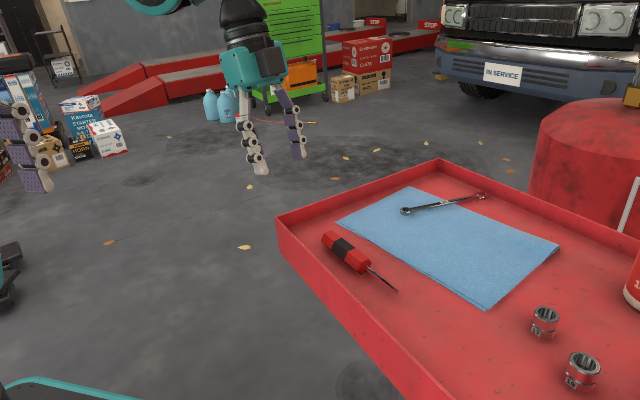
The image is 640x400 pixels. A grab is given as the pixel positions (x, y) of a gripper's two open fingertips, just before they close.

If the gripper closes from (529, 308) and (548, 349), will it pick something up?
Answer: Yes

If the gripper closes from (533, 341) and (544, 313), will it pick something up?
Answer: Yes

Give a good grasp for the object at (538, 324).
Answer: [[520, 320], [566, 336]]

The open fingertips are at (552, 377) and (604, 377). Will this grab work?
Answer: Yes

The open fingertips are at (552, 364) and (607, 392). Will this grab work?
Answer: Yes

